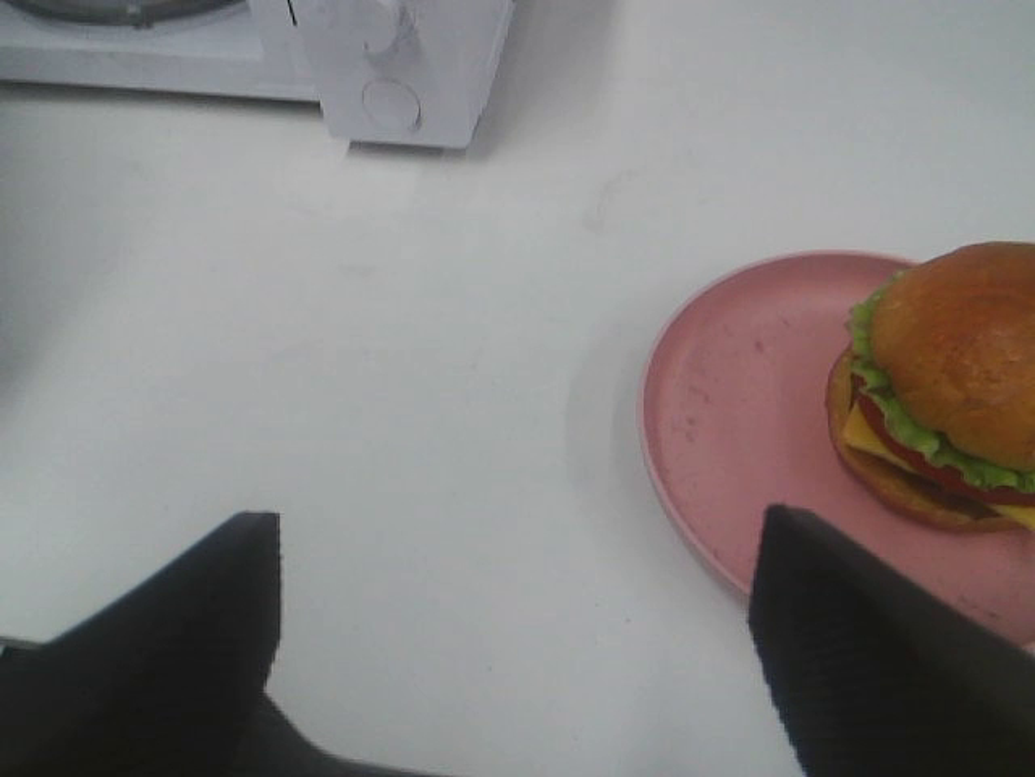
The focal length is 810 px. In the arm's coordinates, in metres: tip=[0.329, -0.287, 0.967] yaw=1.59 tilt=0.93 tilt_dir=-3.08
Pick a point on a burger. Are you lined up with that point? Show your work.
Burger: at (932, 381)
Spot straight below the gripper: (534, 760)
Offset right in the image ~ 0.150 m
Offset up in the image ~ 0.116 m
Image right, in the arm's axes = (cos(yaw), sin(yaw)) = (cos(1.59), sin(1.59)) = (-0.019, 1.000)
Image up, in the arm's axes = (-sin(yaw), cos(yaw)) = (-1.000, -0.019)
Move = offset right * image right + offset up * image up = 0.150 * (-0.019, 1.000) + 0.116 * (-1.000, -0.019) = (-0.119, 0.148) m
New position = tip + move = (0.329, -0.287) + (-0.119, 0.148) = (0.210, -0.139) m
Distance to move = sqrt((-0.119)**2 + 0.148**2) = 0.190 m
Lined up (within 0.02 m)? 0.190 >= 0.02, so no
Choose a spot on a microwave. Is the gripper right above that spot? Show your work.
Microwave: at (397, 72)
Spot straight below the gripper: (534, 760)
Offset right in the image ~ -0.073 m
Offset up in the image ~ 0.354 m
Image right, in the arm's axes = (cos(yaw), sin(yaw)) = (cos(1.59), sin(1.59)) = (-0.019, 1.000)
Image up, in the arm's axes = (-sin(yaw), cos(yaw)) = (-1.000, -0.019)
Move = offset right * image right + offset up * image up = -0.073 * (-0.019, 1.000) + 0.354 * (-1.000, -0.019) = (-0.353, -0.080) m
New position = tip + move = (0.329, -0.287) + (-0.353, -0.080) = (-0.024, -0.367) m
Distance to move = sqrt((-0.353)**2 + (-0.080)**2) = 0.362 m
Lined up (within 0.02 m)? 0.362 >= 0.02, so no
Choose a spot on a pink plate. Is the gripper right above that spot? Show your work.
Pink plate: at (735, 381)
Spot straight below the gripper: (534, 760)
Offset right in the image ~ 0.103 m
Offset up in the image ~ 0.170 m
Image right, in the arm's axes = (cos(yaw), sin(yaw)) = (cos(1.59), sin(1.59)) = (-0.019, 1.000)
Image up, in the arm's axes = (-sin(yaw), cos(yaw)) = (-1.000, -0.019)
Move = offset right * image right + offset up * image up = 0.103 * (-0.019, 1.000) + 0.170 * (-1.000, -0.019) = (-0.172, 0.100) m
New position = tip + move = (0.329, -0.287) + (-0.172, 0.100) = (0.157, -0.187) m
Distance to move = sqrt((-0.172)**2 + 0.100**2) = 0.199 m
Lined up (within 0.02 m)? 0.199 >= 0.02, so no
